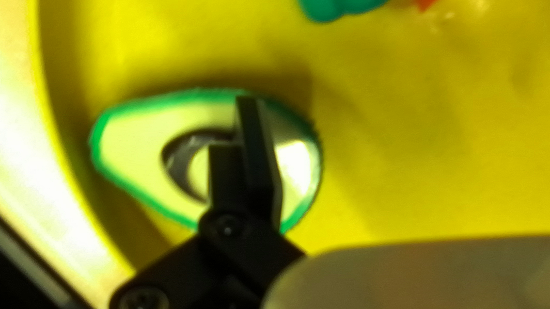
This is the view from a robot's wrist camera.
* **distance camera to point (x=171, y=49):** 6.5 inches
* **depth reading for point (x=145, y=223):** 7.0 inches
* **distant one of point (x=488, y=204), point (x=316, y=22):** Point (x=488, y=204)
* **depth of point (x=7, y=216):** 6.9 inches
